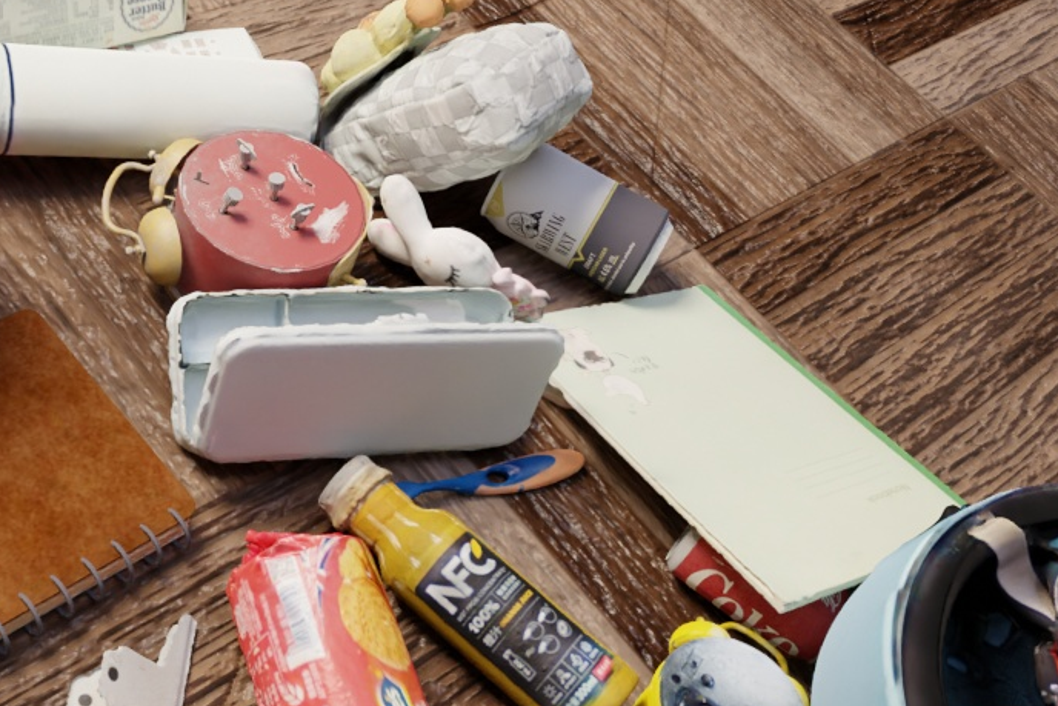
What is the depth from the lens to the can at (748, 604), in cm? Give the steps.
Edges: (666, 561), (830, 627)
Physical size across the view ≈ 9.9 cm
Size in pixels = sqrt((830 - 666)^2 + (627 - 561)^2) = 177 px
Focal length ≈ 1410 px
Depth = focal length * physical size / size in pixels = 1410 * 9.9 / 177 = 78.9 cm
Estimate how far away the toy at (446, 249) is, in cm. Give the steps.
Edges: (378, 187), (538, 318)
Physical size across the view ≈ 12.7 cm
Size in pixels = sqrt((538 - 378)^2 + (318 - 187)^2) = 207 px
Depth = focal length * physical size / size in pixels = 1410 * 12.7 / 207 = 86.5 cm
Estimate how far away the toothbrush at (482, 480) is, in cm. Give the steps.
Edges: (408, 497), (585, 461)
Physical size across the view ≈ 10.3 cm
Size in pixels = sqrt((585 - 408)^2 + (497 - 461)^2) = 181 px
Depth = focal length * physical size / size in pixels = 1410 * 10.3 / 181 = 80.2 cm
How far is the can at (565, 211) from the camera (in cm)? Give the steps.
Edges: (498, 173), (657, 261)
Physical size across the view ≈ 11.8 cm
Size in pixels = sqrt((657 - 498)^2 + (261 - 173)^2) = 182 px
Depth = focal length * physical size / size in pixels = 1410 * 11.8 / 182 = 91.4 cm
